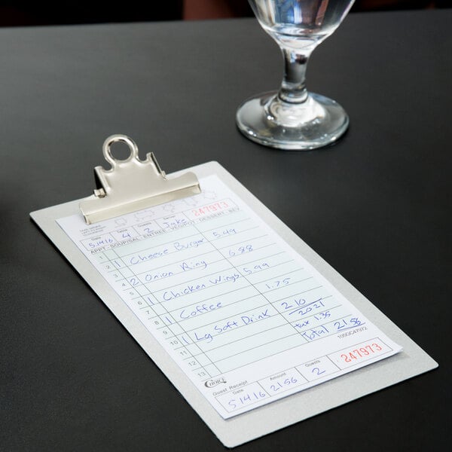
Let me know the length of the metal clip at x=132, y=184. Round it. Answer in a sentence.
The physical length of the metal clip at x=132, y=184 comes to roughly 6 centimetres.
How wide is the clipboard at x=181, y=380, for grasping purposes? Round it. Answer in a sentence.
The width of the clipboard at x=181, y=380 is 9 centimetres.
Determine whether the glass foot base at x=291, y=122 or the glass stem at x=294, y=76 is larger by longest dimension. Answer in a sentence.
Comparing the glass foot base at x=291, y=122 and the glass stem at x=294, y=76, the one that measures more along its longest axis is the glass foot base.
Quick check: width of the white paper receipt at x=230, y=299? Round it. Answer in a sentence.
To grasp the white paper receipt at x=230, y=299, the gripper must open about 8 centimetres.
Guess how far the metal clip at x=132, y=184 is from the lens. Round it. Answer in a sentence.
The metal clip at x=132, y=184 is at a depth of 66 centimetres.
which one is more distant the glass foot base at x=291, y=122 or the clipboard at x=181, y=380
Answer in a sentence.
Of the glass foot base at x=291, y=122 and the clipboard at x=181, y=380, the camera is farther from the glass foot base.
